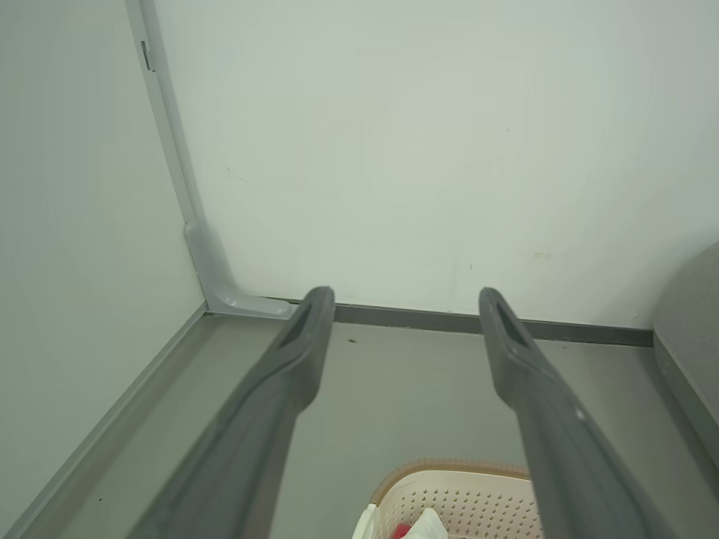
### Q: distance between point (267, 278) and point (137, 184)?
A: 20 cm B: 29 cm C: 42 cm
B

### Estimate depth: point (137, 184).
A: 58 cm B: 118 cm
A

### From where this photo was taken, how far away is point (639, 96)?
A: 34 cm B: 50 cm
B

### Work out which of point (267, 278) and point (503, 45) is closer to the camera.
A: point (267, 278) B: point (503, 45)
B

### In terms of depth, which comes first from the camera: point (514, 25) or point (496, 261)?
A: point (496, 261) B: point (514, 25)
B

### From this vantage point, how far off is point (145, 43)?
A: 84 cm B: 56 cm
B

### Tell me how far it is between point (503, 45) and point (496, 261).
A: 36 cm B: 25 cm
A

